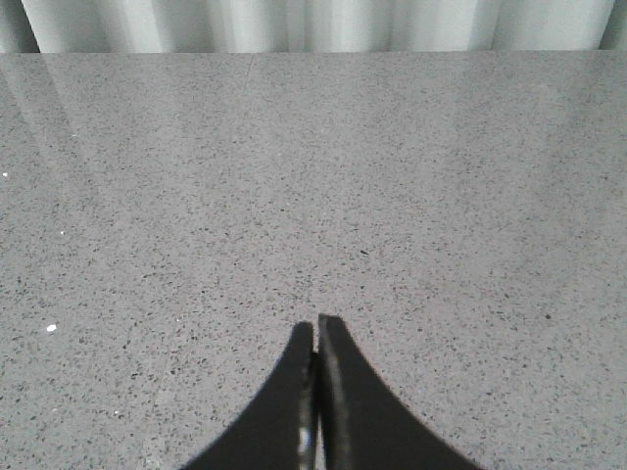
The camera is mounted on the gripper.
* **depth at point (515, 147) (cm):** 46
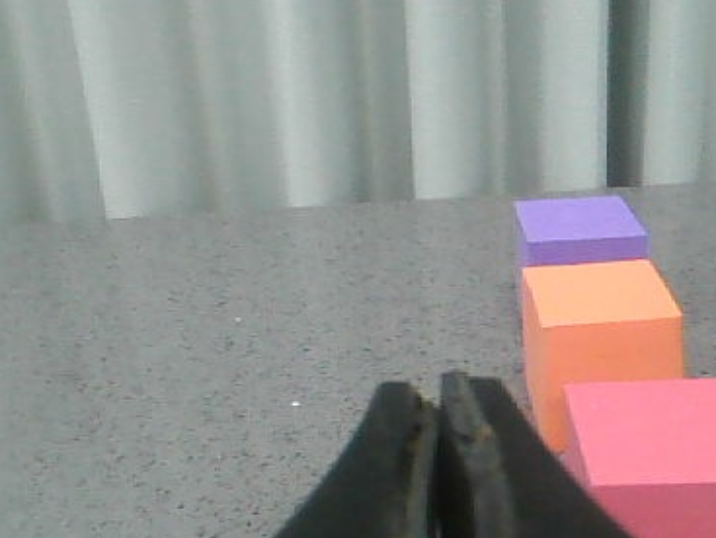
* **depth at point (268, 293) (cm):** 58
